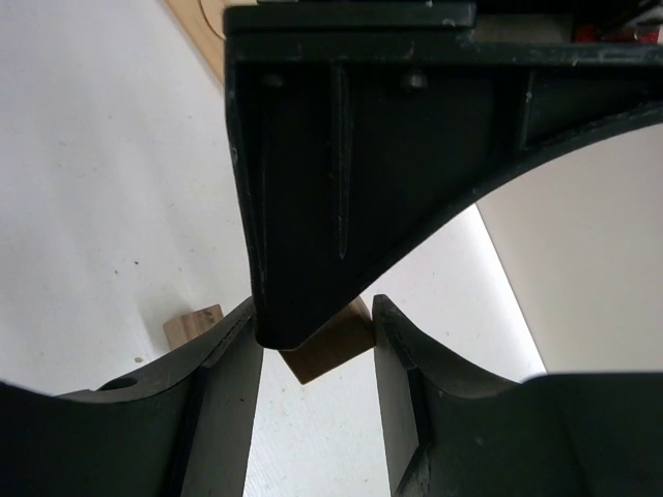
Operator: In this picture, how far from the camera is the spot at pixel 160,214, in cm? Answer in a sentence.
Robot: The range from the camera to the spot at pixel 160,214 is 35.0 cm.
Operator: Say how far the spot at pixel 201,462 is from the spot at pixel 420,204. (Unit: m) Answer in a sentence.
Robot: The actual distance between the spot at pixel 201,462 and the spot at pixel 420,204 is close to 0.074 m.
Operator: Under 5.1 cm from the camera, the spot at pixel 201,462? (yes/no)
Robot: no
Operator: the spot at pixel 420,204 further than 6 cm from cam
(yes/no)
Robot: yes
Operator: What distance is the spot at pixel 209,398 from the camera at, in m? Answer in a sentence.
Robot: The spot at pixel 209,398 appears at a camera distance of 0.081 m.
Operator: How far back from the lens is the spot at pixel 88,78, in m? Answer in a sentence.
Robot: From the lens, the spot at pixel 88,78 is about 0.345 m away.
